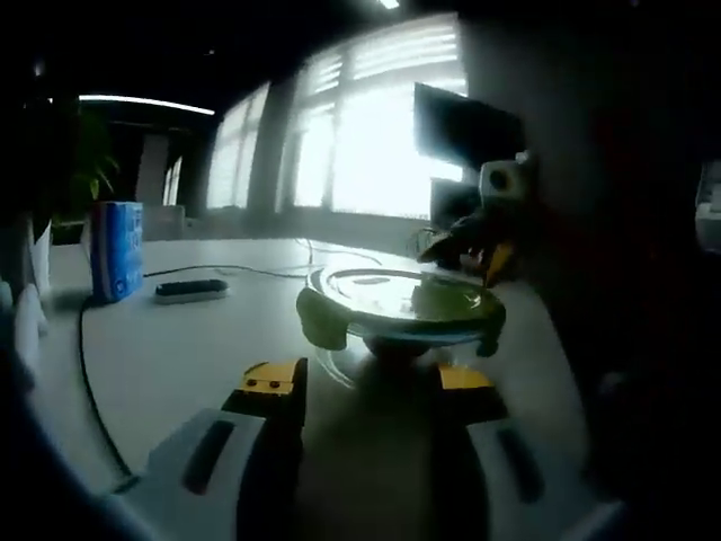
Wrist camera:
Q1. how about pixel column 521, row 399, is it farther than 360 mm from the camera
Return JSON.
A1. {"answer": false}

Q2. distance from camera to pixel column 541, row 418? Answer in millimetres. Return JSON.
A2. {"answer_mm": 117}

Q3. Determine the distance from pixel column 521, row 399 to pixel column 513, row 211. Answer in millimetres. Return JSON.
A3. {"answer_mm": 208}

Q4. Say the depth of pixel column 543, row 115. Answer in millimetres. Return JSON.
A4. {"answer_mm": 838}

